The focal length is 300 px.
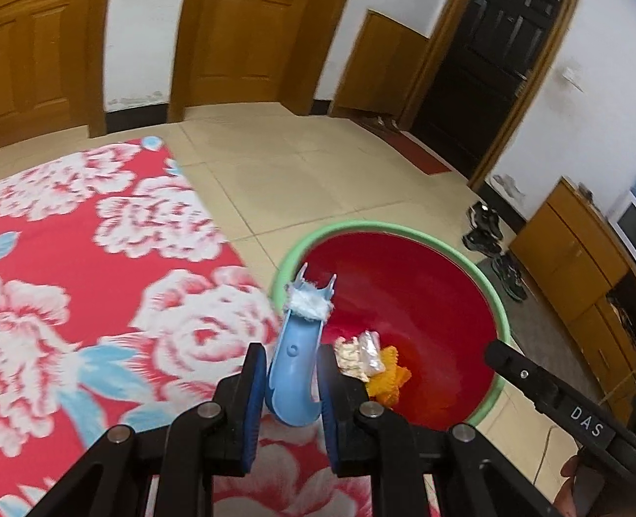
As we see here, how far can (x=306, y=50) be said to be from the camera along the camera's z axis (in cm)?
166.2

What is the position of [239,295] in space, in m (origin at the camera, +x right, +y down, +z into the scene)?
(-0.050, 0.024, 0.189)

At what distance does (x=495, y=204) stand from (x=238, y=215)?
1.854m

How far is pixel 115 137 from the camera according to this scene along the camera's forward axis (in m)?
1.202

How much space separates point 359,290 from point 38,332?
361 mm

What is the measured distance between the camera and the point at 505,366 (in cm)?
15.8

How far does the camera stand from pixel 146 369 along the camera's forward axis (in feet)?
0.449

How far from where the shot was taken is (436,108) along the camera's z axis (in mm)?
2220

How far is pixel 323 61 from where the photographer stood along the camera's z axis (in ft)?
5.483

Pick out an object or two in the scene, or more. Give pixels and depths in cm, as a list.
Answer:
- red flowered cloth (52, 294): 14.0 cm
- red bin (422, 274): 36.2 cm

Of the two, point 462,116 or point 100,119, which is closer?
point 100,119

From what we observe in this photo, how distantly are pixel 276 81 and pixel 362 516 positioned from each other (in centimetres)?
225.5

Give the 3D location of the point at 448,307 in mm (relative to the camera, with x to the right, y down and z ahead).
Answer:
(164, 60, 352)

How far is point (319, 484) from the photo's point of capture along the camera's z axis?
0.404ft

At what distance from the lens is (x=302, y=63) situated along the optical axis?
1734 millimetres

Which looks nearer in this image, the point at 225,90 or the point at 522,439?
the point at 522,439

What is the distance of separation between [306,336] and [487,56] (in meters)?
2.631

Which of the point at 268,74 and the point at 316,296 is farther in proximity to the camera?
the point at 268,74
